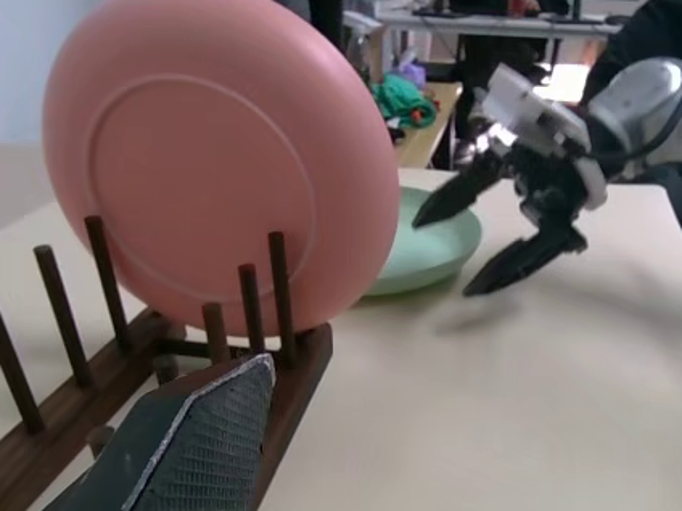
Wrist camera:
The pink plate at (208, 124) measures 7.1 inches across.
